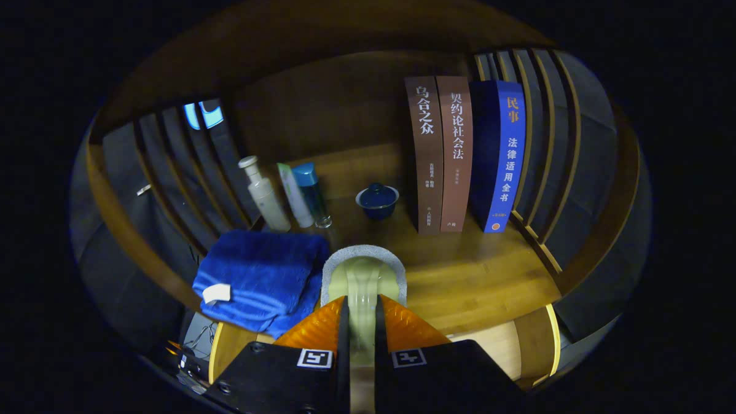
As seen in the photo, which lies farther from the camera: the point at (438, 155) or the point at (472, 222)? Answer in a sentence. Looking at the point at (438, 155) and the point at (472, 222), the one further back is the point at (472, 222).
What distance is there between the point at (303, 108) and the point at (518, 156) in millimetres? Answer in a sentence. distance from the point at (303, 108) to the point at (518, 156) is roughly 384 millimetres
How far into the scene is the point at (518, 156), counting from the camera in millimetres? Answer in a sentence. The point at (518, 156) has a depth from the camera of 202 millimetres.
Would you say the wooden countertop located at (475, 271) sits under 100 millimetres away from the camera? no
